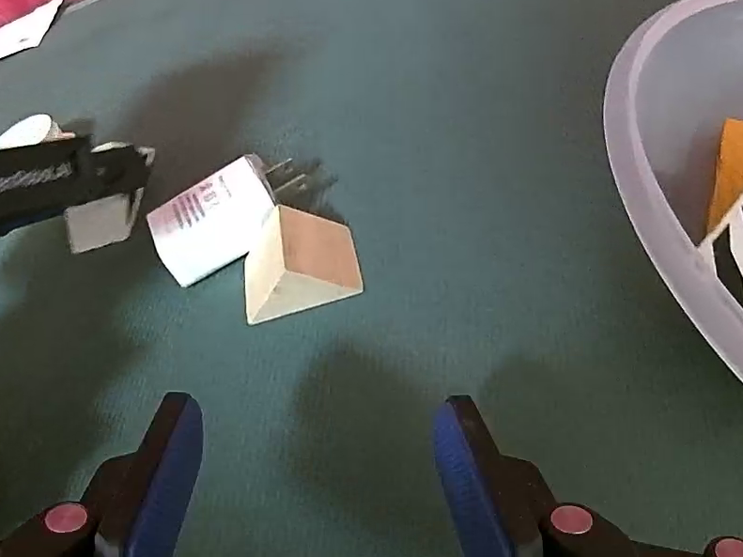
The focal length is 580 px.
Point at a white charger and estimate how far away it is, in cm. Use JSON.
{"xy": [209, 229], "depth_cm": 19.2}
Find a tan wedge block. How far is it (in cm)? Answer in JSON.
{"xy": [298, 267], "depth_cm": 17.4}
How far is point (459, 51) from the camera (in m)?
0.256
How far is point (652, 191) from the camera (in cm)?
12.7
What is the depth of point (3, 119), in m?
0.381
